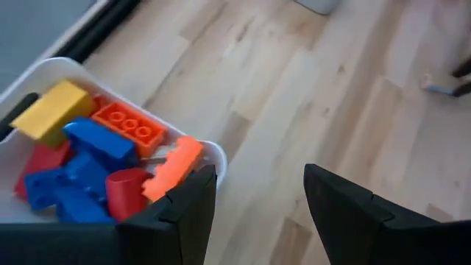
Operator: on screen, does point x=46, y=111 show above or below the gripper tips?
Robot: In the picture, point x=46, y=111 is above the gripper tips.
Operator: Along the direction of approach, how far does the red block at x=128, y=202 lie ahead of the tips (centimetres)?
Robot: 7.3 centimetres from the fingertips.
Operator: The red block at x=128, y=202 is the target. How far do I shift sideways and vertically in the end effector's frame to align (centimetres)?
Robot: Shift 10.3 centimetres left and 6.7 centimetres down.
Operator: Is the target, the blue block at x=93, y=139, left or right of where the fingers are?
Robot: It's left for the blue block at x=93, y=139.
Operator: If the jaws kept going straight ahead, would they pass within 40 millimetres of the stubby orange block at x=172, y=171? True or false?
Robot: false
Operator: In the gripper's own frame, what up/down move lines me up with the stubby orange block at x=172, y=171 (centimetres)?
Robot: It's 5.1 centimetres down.
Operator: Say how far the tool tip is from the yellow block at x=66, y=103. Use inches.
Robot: roughly 8.5 inches
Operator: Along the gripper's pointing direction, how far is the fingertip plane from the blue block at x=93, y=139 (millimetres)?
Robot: Something like 109 millimetres.
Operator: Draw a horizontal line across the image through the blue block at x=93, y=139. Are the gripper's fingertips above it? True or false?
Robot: False.
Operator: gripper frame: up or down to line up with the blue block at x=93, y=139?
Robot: It's down in the gripper's frame.
